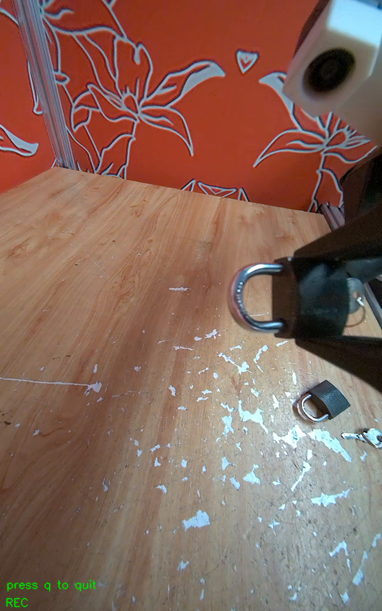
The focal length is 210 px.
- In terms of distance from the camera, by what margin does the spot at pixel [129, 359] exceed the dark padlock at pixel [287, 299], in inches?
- Along the optical axis, the spot at pixel [129, 359] is offset behind the dark padlock at pixel [287, 299] by 6.6 inches.
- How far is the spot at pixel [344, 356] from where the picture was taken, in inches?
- The image puts the spot at pixel [344, 356] at a depth of 2.6 inches.
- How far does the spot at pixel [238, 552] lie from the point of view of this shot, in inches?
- Looking through the camera, the spot at pixel [238, 552] is about 6.4 inches away.
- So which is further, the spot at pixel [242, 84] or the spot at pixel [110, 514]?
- Between the spot at pixel [242, 84] and the spot at pixel [110, 514], the one lying at greater depth is the spot at pixel [242, 84].
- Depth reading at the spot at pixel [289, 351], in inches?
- Relative to the camera, the spot at pixel [289, 351] sits at a depth of 11.1 inches.
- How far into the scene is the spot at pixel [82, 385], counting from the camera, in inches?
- The distance from the camera to the spot at pixel [82, 385] is 9.0 inches.
